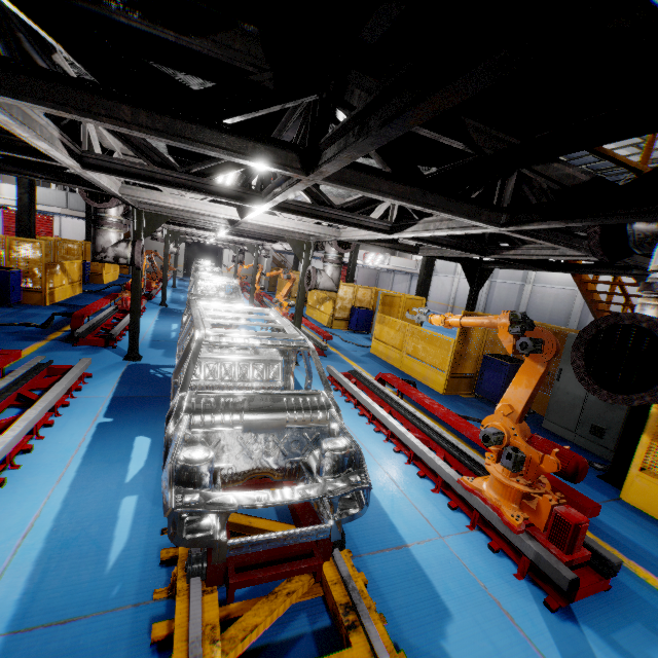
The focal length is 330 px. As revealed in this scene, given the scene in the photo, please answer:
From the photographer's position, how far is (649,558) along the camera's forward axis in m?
3.88

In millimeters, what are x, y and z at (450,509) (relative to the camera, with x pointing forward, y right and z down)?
(4195, 1554, 2301)

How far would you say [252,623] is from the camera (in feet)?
7.81

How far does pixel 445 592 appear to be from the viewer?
304 cm

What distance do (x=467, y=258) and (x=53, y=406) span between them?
877 centimetres

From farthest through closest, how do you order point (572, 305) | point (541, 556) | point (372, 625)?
point (572, 305)
point (541, 556)
point (372, 625)

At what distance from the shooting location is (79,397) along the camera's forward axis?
5.59 meters

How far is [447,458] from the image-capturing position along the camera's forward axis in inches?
205

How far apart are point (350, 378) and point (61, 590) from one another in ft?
21.4

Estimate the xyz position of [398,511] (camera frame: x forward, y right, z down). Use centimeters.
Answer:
(402, 85, 223)

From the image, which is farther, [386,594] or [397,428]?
[397,428]

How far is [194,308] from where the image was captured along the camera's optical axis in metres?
5.19

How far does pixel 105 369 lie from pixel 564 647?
8061mm

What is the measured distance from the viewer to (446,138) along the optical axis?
282 cm

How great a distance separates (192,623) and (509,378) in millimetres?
7903

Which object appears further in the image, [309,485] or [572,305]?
[572,305]

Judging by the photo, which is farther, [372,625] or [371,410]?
[371,410]

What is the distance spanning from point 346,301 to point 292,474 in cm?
1281

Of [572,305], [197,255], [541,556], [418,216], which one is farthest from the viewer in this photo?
[197,255]

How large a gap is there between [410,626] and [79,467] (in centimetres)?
394

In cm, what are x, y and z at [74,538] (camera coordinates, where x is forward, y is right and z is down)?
(302, -233, 192)

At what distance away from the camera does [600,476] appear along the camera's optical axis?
18.3 feet

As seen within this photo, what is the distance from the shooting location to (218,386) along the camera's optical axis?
17.8ft
